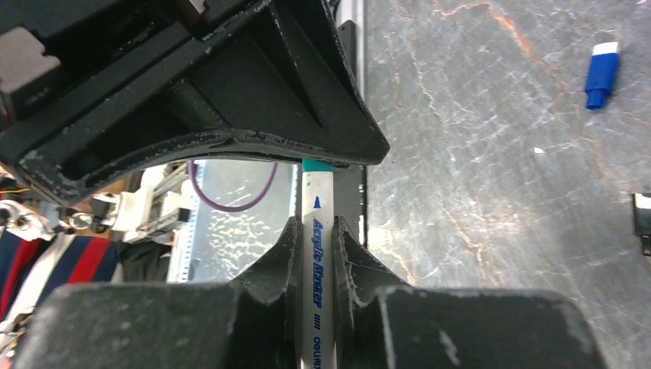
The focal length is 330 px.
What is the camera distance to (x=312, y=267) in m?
0.121

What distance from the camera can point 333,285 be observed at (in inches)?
4.69

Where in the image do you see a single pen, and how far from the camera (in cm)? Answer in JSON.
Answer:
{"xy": [315, 269], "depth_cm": 12.1}

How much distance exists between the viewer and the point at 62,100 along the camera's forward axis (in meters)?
0.069

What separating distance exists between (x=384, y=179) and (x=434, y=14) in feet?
0.576

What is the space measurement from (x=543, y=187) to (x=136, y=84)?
0.806 feet

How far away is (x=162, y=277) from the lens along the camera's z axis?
0.804 meters

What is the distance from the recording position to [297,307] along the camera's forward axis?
8.8cm

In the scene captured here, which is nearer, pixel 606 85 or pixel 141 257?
pixel 606 85

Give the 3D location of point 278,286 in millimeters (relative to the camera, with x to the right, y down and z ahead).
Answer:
(-10, 23, 75)

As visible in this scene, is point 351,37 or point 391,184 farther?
point 351,37

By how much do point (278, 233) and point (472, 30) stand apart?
0.322 metres

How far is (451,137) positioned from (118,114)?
10.52 inches

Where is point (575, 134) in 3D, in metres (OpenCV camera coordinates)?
(0.167, -0.034, 0.219)

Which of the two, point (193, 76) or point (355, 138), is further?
point (355, 138)

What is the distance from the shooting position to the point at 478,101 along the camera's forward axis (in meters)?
0.277

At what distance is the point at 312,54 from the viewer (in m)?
0.125

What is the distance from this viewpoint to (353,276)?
0.082 meters
